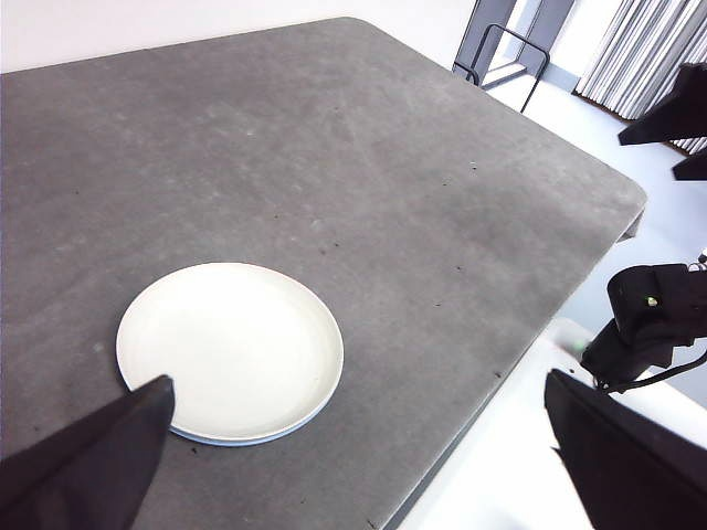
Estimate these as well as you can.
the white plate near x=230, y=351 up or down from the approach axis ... Down.
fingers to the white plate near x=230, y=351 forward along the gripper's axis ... 33cm.
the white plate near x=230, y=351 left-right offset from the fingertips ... Left by 13cm.
